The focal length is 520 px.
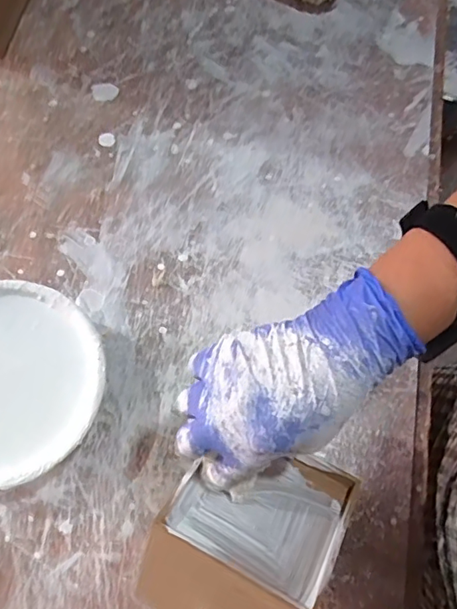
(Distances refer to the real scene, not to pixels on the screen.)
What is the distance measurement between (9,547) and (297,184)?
1.459 ft

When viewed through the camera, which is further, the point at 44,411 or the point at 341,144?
the point at 341,144

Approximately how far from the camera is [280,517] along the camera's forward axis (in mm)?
343

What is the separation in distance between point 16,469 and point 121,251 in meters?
0.231

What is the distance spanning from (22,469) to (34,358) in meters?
0.095

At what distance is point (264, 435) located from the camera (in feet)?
0.928

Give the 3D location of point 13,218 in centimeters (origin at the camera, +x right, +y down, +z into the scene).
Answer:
(-22.1, -8.7, 55.6)

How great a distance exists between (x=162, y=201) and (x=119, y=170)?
0.062 metres

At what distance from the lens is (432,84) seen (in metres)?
0.596

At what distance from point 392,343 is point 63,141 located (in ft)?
1.491

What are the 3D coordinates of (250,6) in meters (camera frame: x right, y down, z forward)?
(0.027, -0.354, 0.646)

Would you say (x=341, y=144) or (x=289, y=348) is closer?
(x=289, y=348)

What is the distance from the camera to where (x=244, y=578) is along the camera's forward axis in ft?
0.985

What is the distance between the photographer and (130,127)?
594 mm

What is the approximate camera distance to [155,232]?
548 millimetres

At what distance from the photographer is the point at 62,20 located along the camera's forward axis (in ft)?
2.116

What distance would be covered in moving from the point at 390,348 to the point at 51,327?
0.994ft

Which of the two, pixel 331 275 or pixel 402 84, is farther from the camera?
pixel 402 84

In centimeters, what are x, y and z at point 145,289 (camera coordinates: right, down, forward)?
(-8.2, -1.4, 52.7)

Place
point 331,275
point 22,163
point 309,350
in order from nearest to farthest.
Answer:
1. point 309,350
2. point 331,275
3. point 22,163

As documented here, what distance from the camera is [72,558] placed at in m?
0.444

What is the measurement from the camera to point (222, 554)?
0.313 meters

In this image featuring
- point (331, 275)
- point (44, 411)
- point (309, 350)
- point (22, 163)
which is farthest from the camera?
point (22, 163)
